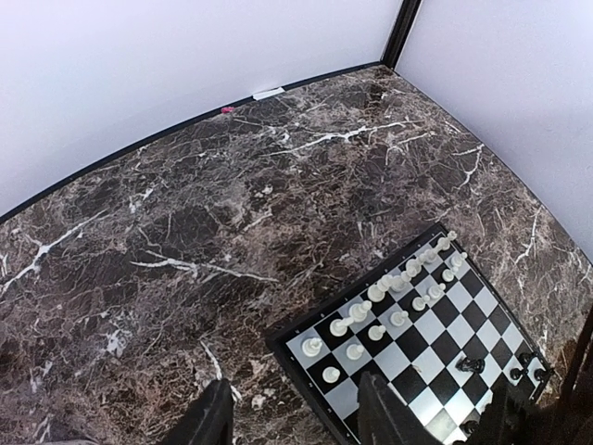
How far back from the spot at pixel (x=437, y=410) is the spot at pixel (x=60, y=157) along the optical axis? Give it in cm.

approx. 10 centimeters

